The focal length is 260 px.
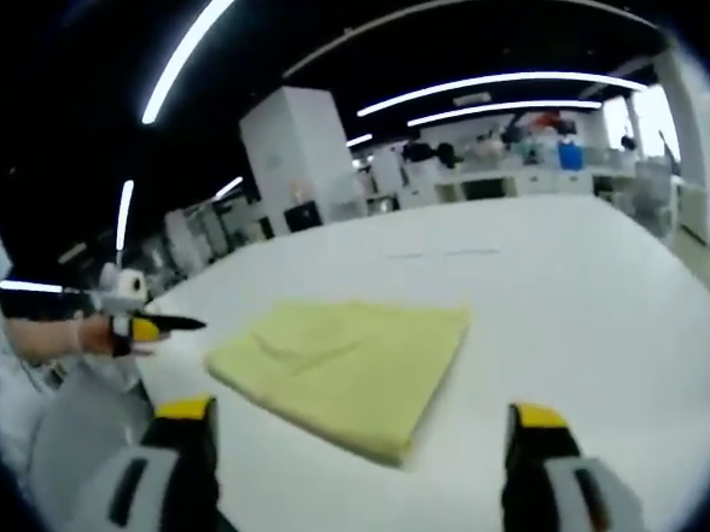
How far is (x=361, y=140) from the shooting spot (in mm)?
5989

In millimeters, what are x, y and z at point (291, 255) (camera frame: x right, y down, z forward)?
(-253, -45, 994)

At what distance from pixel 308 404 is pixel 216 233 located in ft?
22.18

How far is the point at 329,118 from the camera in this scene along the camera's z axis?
314.7 centimetres

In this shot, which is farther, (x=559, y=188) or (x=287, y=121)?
(x=287, y=121)

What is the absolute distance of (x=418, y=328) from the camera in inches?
11.92

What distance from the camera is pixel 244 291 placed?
723mm

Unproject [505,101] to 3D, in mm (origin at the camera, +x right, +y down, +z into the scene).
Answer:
(3626, -4140, 4444)

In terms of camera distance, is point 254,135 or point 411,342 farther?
point 254,135

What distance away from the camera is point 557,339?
0.20 metres

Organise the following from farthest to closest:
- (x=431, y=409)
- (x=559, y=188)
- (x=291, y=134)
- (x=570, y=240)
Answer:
(x=291, y=134) > (x=559, y=188) > (x=570, y=240) > (x=431, y=409)

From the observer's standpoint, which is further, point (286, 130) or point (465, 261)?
point (286, 130)

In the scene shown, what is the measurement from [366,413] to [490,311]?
204mm

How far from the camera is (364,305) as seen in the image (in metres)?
0.41

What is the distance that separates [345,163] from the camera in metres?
3.37

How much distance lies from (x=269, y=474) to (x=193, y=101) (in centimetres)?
410.1

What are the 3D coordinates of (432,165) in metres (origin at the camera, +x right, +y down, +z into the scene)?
(0.815, -1.074, 2.453)

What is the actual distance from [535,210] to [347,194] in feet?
8.08

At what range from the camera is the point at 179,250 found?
5.00m

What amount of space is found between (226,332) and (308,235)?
0.89m

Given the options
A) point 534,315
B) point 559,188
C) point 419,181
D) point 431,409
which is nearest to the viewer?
point 431,409

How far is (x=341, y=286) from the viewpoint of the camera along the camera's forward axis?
20.76 inches

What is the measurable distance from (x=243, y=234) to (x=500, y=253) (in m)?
6.29
